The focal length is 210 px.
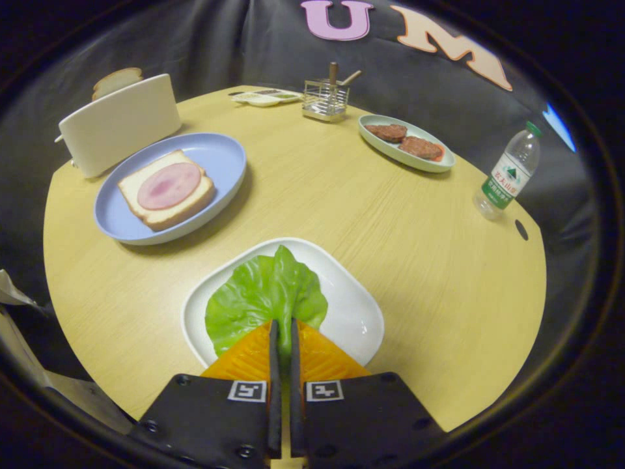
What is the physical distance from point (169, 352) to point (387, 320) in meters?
0.203

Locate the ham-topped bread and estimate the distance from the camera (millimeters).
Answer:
(167, 189), 193 millimeters

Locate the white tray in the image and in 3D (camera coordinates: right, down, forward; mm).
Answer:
(351, 312), at (35, 77, 170)

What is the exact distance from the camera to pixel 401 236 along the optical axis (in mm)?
235

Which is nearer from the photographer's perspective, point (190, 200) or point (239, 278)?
point (239, 278)

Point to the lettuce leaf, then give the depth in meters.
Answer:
(262, 296), 0.153 meters

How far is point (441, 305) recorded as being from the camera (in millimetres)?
187

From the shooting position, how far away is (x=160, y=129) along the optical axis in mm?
272

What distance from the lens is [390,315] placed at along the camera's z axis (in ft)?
0.586

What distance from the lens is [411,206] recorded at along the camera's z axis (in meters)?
0.265

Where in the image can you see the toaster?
(120, 124)

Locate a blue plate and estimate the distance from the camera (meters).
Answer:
[218, 156], 0.260 meters

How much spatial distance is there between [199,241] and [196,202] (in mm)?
48

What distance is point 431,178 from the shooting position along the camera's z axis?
0.314 m

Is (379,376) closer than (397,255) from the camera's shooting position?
Yes

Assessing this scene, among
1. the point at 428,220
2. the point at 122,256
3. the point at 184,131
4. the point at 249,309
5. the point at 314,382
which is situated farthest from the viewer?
the point at 184,131

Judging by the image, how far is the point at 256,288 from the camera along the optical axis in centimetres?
15.8

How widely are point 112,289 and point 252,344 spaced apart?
190 mm

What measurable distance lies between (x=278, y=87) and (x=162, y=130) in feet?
2.162

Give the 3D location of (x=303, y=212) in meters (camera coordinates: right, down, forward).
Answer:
(-0.010, -0.028, 0.240)

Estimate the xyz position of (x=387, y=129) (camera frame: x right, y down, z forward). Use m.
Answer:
(0.156, -0.241, 0.366)

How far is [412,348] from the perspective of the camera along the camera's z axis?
15.9cm
